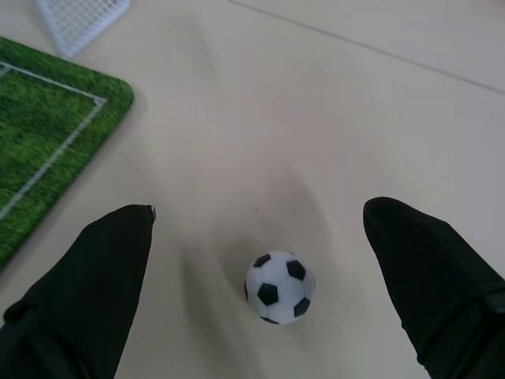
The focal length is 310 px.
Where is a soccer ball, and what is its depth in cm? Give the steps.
Position in the image: (280, 288)
Endpoints: (279, 251), (279, 324)
Apparent size = 324 - 251 = 73 px
Actual size: about 2.4 cm
Depth = focal length * actual size / apparent size = 310 * 2.4 / 73 = 10.2 cm
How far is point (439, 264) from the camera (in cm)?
6.5
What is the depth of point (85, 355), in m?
0.059
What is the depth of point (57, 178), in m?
0.120
